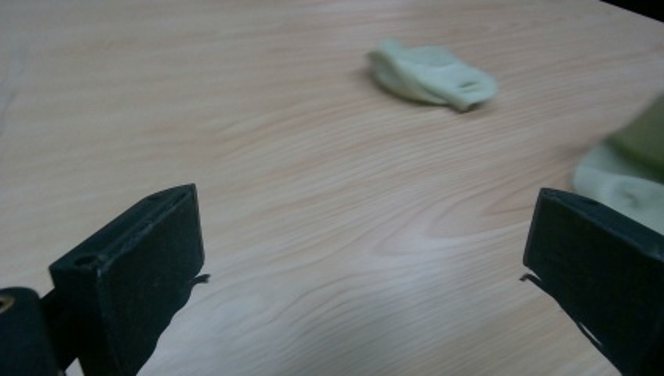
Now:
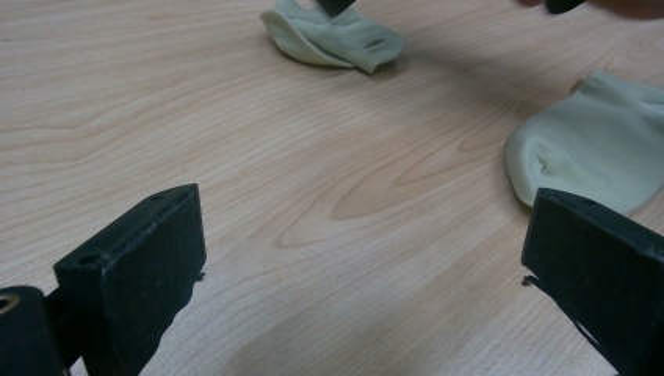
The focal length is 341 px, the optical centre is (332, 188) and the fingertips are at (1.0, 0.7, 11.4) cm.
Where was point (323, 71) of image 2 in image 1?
[416, 106]
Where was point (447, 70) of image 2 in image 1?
[537, 114]
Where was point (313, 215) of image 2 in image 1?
[411, 230]
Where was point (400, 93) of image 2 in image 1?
[490, 131]
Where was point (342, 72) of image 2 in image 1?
[434, 108]
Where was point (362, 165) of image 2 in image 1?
[455, 191]
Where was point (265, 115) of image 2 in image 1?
[367, 138]
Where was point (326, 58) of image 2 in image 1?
[422, 94]
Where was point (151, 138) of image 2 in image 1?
[271, 148]
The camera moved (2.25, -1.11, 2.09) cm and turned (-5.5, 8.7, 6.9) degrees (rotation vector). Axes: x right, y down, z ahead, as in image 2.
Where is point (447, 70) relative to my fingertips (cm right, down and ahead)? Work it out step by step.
Match in image 1: (537, 114)
Lens distortion: small, but the parallax is too slight for a reliable depth
Estimated depth: about 25.1 cm
Right of the camera = (x - centre x) * depth / focal length = (447 - 332) * 25.1 / 341 = 8.5 cm
Down from the camera = (y - centre y) * depth / focal length = (70 - 188) * 25.1 / 341 = -8.7 cm
From the fingertips = (right, down, depth) - fingertips = (8.5, -8.7, 25.1) - (1.0, 0.7, 11.4) = (7.5, -9.4, 13.7) cm
Between the fingers? no
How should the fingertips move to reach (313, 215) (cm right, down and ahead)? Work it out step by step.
Match in image 1: (411, 230)
Lens distortion: small
Without the rotation = (411, 230) rotated by (5.5, -8.7, -6.9) degrees = (360, 190)
Shift in x = 360 - 313 = 47 px
Pixels from centre = 360 - 332 = 28 px
Depth = (focal length * move right - pixels from centre * move ahead) / shift = (341 * 2.25 - 28 * 2.09) / 47 = (767.25 - 58.52) / 47 = 708.73 / 47 = 15.1 cm
Right of the camera = (x - centre x) * depth / focal length = (313 - 332) * 15.1 / 341 = -0.8 cm
Down from the camera = (y - centre y) * depth / focal length = (215 - 188) * 15.1 / 341 = 1.2 cm
From the fingertips = (right, down, depth) - fingertips = (-0.8, 1.2, 15.1) - (1.0, 0.7, 11.4) = (-1.8, 0.5, 3.7) cm
Between the fingers? no
